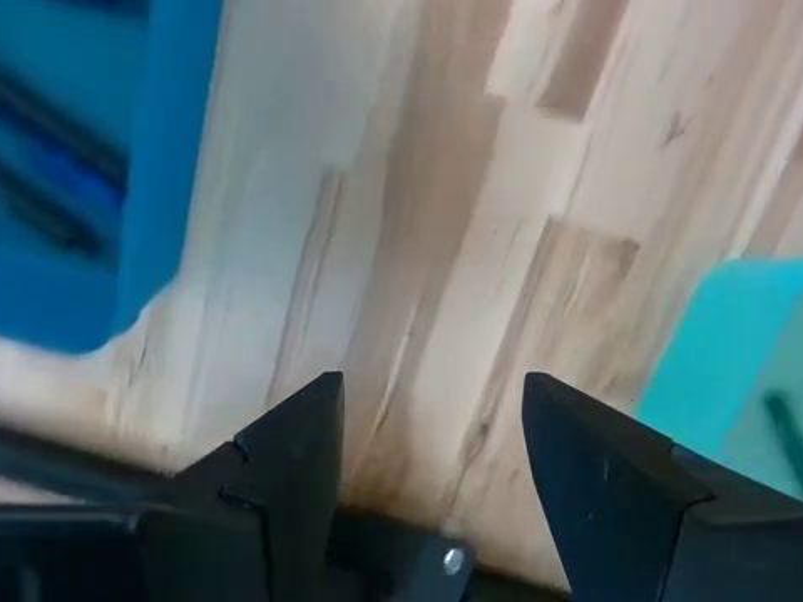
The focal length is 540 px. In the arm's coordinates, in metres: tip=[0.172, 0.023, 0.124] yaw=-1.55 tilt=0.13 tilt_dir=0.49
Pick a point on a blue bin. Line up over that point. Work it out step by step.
Blue bin: at (770, 335)
Spot straight below the gripper: (436, 277)
Offset right in the picture ≈ 0.148 m
Offset up in the picture ≈ -0.024 m
Picture right, in the arm's axes = (cos(yaw), sin(yaw)) = (cos(-1.55), sin(-1.55)) = (0.021, -1.000)
Picture up, in the arm's axes = (-sin(yaw), cos(yaw)) = (1.000, 0.021)
Move = offset right × picture right + offset up × picture up = 0.148 × (0.021, -1.000) + (-0.024) × (1.000, 0.021) = (-0.021, -0.149) m
Target = tip + move = (0.172, 0.023) + (-0.021, -0.149) = (0.151, -0.126) m
Distance to move = √((-0.021)² + (-0.149)²) = 0.150 m
Lined up before moving (within 0.02 m)? 0.150 ≥ 0.02, so no
